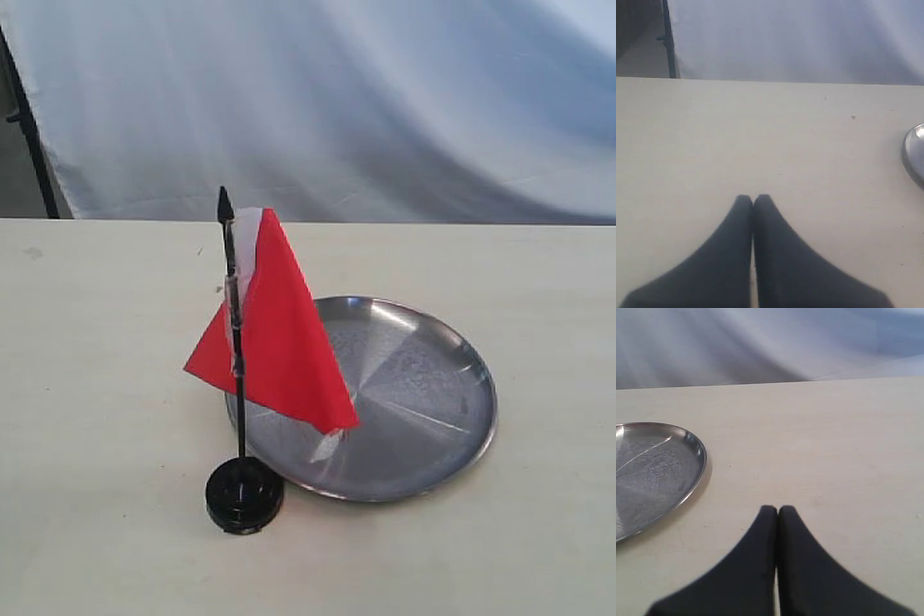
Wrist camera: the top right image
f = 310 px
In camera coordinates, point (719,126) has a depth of 52 cm.
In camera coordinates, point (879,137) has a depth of 53 cm.
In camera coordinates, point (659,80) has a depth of 65 cm.
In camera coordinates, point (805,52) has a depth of 97 cm.
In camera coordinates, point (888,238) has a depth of 36 cm.
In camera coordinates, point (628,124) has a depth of 50 cm.
